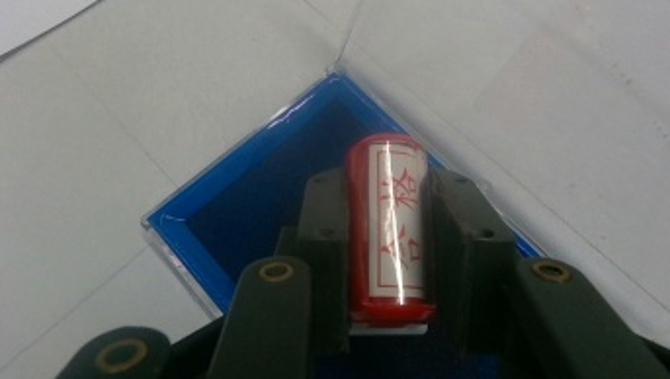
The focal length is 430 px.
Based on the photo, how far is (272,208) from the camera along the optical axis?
0.451 feet

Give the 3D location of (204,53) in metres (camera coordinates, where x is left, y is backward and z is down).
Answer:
(0.053, -0.174, -0.056)

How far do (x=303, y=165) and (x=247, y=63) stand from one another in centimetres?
5.9

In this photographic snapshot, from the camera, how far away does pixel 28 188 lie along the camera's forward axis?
153 mm

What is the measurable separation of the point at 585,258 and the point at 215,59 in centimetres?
16.1

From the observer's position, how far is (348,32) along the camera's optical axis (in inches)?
7.04

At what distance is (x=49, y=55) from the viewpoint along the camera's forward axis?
0.172m

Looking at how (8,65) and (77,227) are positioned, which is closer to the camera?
(77,227)

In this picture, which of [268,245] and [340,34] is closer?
[268,245]

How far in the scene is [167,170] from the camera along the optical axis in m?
0.157

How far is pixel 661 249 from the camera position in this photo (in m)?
0.151

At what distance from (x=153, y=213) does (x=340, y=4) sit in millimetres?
117

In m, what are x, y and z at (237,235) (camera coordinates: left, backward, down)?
(0.030, -0.134, 0.014)

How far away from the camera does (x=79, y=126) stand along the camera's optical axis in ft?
0.532

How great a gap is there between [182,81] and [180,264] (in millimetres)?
78

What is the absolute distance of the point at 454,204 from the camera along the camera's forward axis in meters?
0.085

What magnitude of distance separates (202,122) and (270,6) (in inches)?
2.39

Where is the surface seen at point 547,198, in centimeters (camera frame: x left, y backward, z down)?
(-8.0, -15.7, 0.3)

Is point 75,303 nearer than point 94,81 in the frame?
Yes

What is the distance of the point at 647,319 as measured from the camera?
144 millimetres

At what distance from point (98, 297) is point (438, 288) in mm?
114
